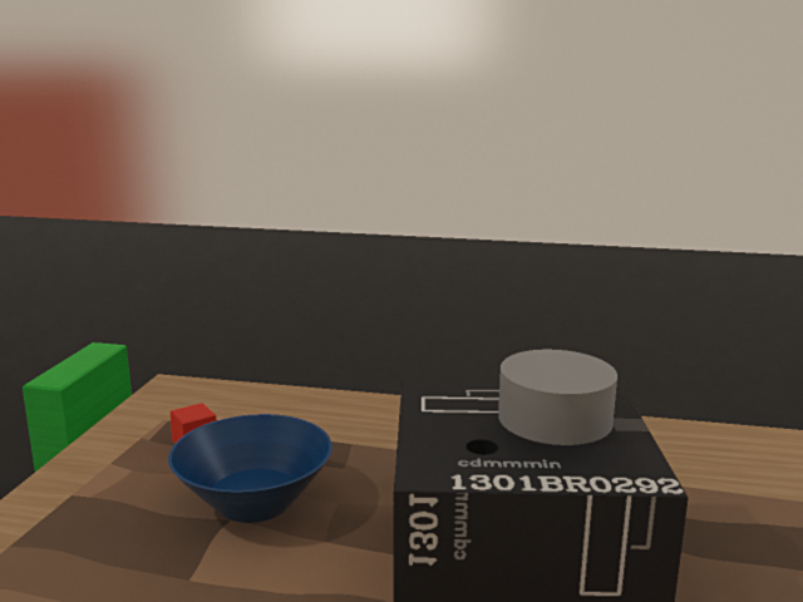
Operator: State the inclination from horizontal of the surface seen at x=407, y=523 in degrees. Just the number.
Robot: 90
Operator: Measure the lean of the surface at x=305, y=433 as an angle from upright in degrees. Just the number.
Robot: 33
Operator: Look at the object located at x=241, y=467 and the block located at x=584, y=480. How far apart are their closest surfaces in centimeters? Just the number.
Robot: 4
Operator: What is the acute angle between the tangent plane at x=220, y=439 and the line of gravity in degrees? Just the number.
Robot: 35
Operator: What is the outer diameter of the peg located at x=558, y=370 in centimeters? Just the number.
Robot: 5
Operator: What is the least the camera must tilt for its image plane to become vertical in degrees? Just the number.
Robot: 18
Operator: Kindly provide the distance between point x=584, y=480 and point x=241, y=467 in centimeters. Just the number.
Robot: 22
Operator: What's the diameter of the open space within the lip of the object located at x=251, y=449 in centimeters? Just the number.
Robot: 8
